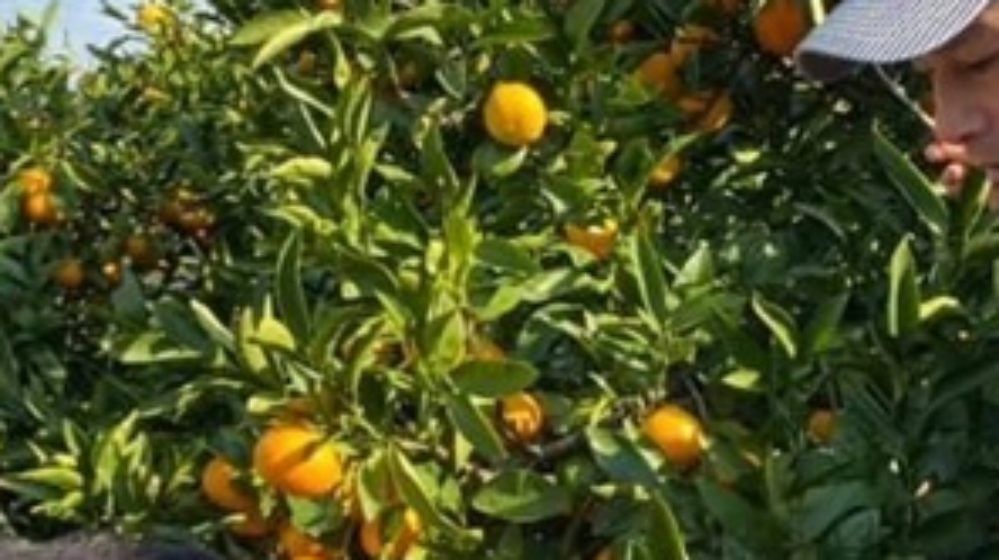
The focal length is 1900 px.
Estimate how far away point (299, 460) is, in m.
1.845
